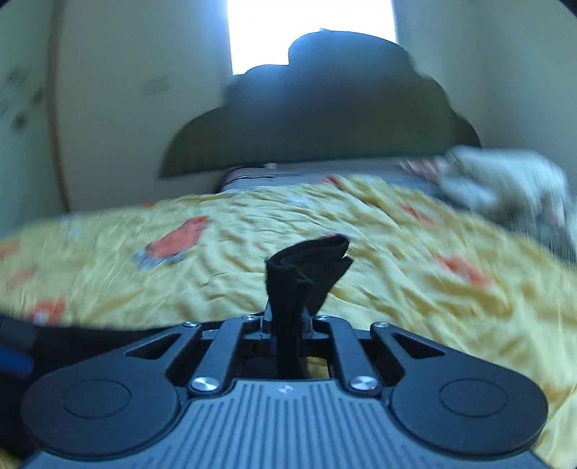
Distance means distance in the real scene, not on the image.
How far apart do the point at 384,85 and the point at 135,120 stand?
152.2cm

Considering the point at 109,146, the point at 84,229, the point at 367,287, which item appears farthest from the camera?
the point at 109,146

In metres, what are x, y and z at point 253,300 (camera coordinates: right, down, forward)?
(-0.037, 0.068, 0.310)

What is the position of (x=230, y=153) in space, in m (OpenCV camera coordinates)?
(-0.309, -0.500, 1.441)

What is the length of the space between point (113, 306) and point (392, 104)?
1.757 meters

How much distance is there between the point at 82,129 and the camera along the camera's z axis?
1.212 metres

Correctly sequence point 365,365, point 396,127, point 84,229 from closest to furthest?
point 365,365 < point 84,229 < point 396,127

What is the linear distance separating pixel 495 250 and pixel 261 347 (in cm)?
45.8

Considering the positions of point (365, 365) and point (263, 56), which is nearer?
point (365, 365)

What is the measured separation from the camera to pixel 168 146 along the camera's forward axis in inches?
54.41

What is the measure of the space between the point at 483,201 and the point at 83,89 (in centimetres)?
203.9

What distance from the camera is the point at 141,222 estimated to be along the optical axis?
0.606 m

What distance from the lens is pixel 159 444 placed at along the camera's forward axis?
0.114 ft

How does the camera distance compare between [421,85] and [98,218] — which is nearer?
[98,218]

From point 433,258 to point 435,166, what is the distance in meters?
0.773

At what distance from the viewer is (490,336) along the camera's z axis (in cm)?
17.5

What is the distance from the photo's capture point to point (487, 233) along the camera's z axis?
42.4 cm

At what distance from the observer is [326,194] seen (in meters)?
0.691

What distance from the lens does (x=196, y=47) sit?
118.4 cm

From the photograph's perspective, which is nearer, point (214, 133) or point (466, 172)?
point (466, 172)

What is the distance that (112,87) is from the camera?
3.809 feet

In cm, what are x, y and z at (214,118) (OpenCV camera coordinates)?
(-39.6, -68.8, 134.6)

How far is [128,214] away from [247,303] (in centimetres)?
57.5
